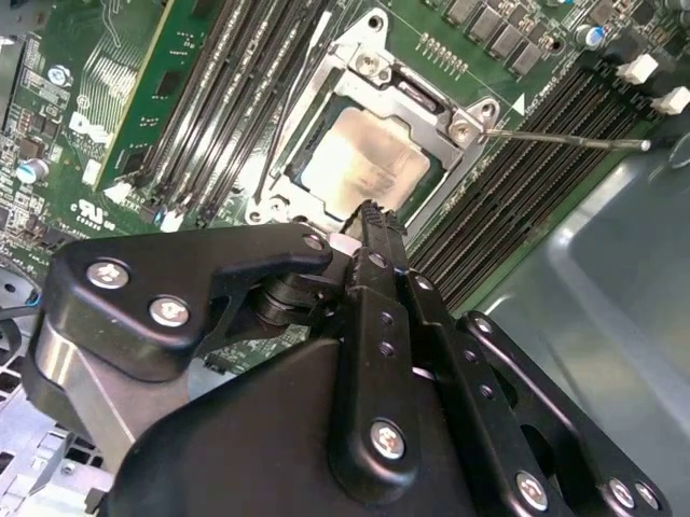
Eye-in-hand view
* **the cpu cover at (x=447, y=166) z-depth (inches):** 7.0
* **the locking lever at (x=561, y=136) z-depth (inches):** 6.9
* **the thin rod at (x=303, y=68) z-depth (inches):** 6.4
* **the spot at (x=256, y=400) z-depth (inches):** 2.6
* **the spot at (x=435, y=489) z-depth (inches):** 2.6
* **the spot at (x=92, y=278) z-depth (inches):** 2.6
